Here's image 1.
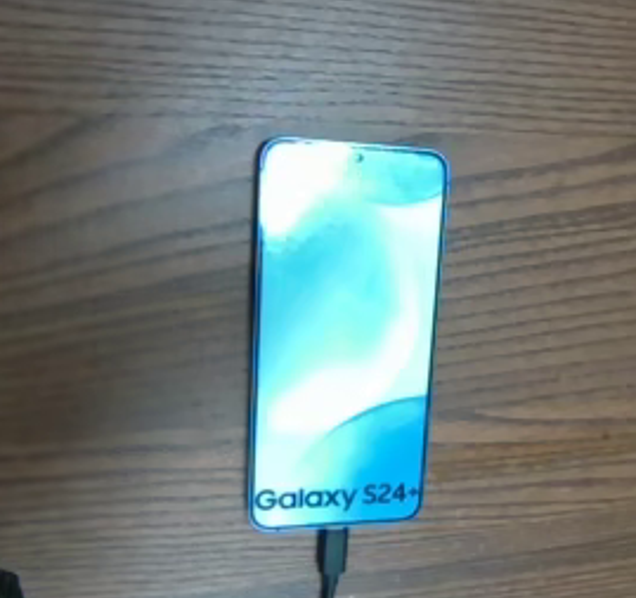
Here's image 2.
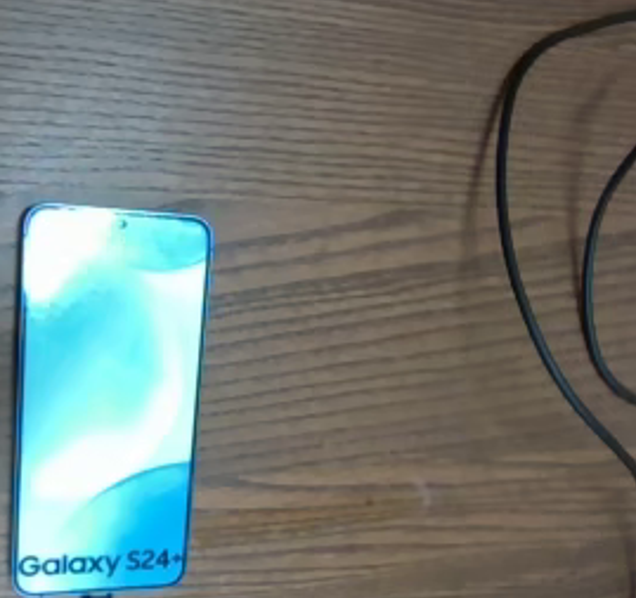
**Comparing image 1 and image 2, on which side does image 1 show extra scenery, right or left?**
left

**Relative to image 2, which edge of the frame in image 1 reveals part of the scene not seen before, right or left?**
left

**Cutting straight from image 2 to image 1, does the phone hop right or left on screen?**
right

